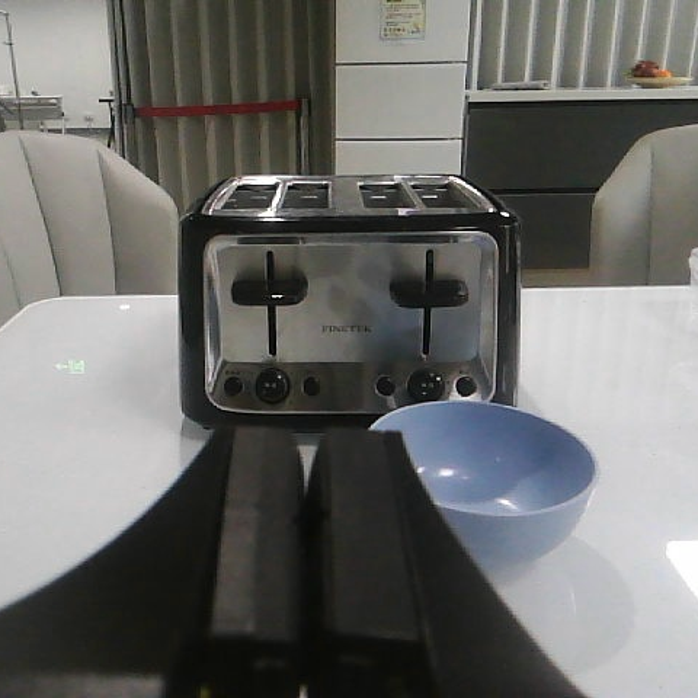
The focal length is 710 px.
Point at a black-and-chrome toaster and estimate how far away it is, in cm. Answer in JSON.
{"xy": [348, 319], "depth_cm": 52.7}
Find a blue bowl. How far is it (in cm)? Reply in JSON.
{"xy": [486, 477], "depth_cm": 47.4}
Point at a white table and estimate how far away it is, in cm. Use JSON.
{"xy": [47, 452], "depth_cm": 54.5}
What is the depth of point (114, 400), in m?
0.635
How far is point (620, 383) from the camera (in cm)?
65.5
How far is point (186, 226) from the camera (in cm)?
52.3
